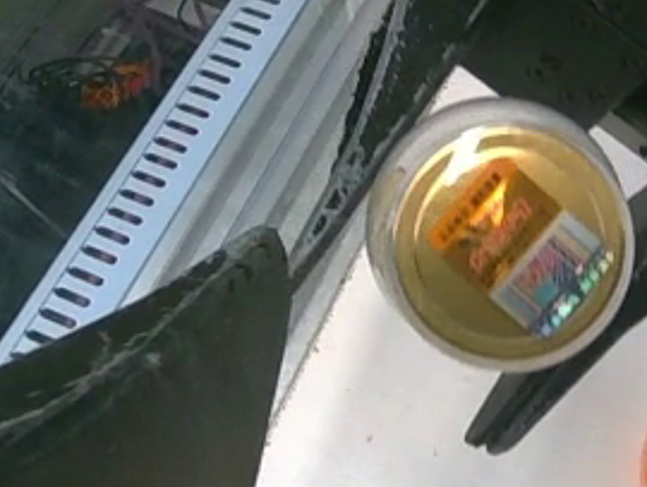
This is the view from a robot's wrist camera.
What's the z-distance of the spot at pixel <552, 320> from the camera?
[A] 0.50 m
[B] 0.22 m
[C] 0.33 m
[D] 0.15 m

D

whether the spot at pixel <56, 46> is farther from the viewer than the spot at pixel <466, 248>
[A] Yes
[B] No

A

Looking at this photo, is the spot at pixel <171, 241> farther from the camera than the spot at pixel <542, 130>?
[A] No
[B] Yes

B

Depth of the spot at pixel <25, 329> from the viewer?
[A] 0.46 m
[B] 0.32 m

A

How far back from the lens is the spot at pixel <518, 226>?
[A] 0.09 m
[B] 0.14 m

B

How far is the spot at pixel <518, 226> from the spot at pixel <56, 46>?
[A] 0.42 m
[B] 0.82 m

A

